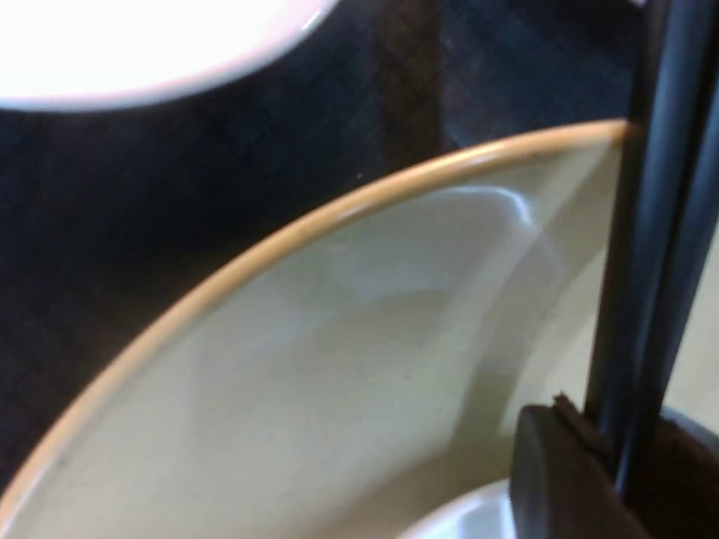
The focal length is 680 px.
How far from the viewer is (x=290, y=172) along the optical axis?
0.558 feet

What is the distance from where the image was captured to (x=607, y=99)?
0.171 m

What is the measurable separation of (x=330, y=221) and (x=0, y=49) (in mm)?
95

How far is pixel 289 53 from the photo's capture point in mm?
169

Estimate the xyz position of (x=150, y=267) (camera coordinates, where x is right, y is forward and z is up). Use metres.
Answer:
(-0.053, 0.170, 0.000)

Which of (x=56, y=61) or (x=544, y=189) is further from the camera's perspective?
(x=56, y=61)

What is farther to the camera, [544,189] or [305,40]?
[305,40]

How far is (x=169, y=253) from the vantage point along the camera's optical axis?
0.170 meters

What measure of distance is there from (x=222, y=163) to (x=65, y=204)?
0.040 meters

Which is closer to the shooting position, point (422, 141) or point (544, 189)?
point (544, 189)

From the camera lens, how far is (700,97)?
2.82 inches

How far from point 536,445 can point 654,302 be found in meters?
0.025

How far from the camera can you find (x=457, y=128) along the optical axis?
0.560ft

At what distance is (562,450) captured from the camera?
0.294 ft

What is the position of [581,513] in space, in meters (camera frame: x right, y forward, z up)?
(0.024, 0.075, -0.027)

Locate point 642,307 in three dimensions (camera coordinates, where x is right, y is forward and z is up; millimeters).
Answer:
(35, 86, -5)

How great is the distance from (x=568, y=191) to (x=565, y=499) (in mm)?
56

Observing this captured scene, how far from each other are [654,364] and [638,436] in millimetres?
11

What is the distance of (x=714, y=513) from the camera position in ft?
0.262

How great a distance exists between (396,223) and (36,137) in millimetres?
103

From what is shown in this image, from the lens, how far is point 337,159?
17.0cm

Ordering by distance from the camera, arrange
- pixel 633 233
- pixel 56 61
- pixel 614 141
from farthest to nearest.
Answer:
pixel 56 61 → pixel 614 141 → pixel 633 233

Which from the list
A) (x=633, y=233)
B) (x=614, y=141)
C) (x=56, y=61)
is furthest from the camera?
(x=56, y=61)
